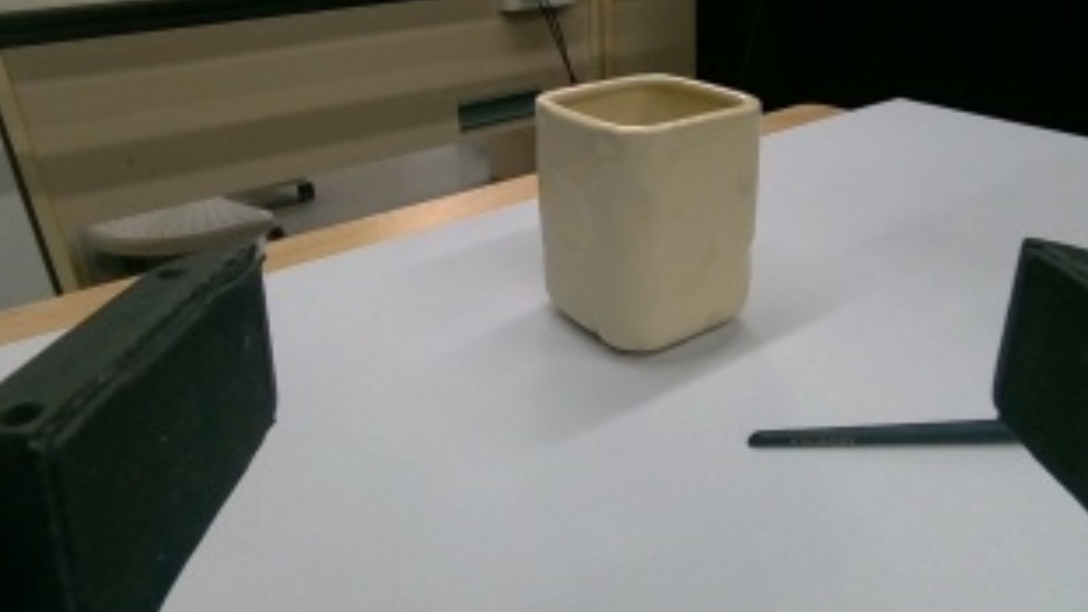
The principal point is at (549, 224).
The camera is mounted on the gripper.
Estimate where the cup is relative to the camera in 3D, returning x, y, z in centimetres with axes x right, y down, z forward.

[3.8, -3.3, 29.5]

